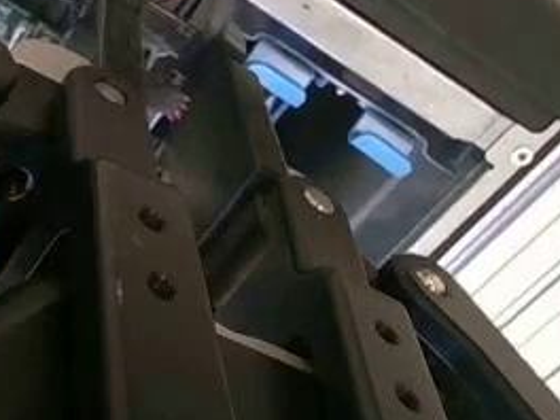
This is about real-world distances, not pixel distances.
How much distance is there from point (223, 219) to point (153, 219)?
40mm

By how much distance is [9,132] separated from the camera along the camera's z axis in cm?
10.9

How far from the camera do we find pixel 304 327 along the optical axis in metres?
0.106

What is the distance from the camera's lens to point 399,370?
9.7 cm

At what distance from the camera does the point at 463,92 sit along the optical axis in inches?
7.63

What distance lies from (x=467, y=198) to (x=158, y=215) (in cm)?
12.8

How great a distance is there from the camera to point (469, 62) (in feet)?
0.621

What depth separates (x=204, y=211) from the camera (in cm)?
14.0

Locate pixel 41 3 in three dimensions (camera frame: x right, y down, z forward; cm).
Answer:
(-9.9, -8.6, 33.4)

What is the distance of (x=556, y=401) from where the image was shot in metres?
0.116

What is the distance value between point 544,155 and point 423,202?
3.5cm

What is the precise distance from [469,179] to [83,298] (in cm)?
14.4

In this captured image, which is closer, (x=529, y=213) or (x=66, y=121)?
(x=66, y=121)

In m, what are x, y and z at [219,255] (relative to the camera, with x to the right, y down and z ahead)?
(-0.009, 0.007, 0.131)

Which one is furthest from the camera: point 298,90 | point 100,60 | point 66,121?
point 298,90

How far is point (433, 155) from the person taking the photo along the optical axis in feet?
0.712

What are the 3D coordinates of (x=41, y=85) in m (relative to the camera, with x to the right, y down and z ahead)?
(-0.035, -0.018, 0.118)

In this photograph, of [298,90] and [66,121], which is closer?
[66,121]

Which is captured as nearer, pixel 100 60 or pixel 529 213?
pixel 100 60

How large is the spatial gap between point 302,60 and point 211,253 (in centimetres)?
8.5

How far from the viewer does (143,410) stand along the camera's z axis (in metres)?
0.071

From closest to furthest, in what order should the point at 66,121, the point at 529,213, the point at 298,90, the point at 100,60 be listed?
the point at 66,121 < the point at 100,60 < the point at 298,90 < the point at 529,213

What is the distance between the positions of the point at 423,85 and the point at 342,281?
0.095 m
